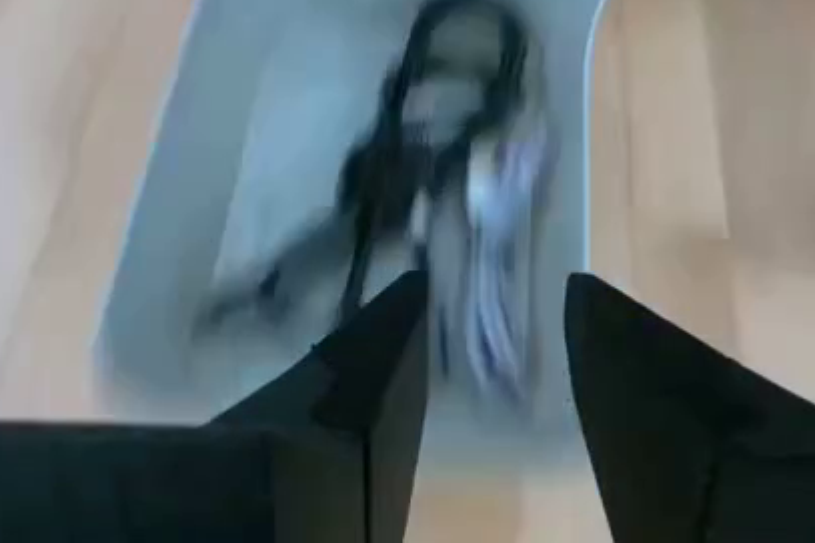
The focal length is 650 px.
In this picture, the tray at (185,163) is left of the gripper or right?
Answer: Left.
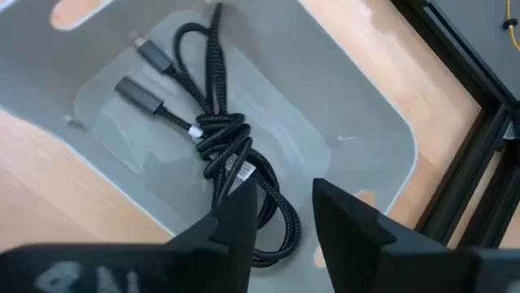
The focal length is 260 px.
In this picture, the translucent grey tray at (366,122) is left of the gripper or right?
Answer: Right.
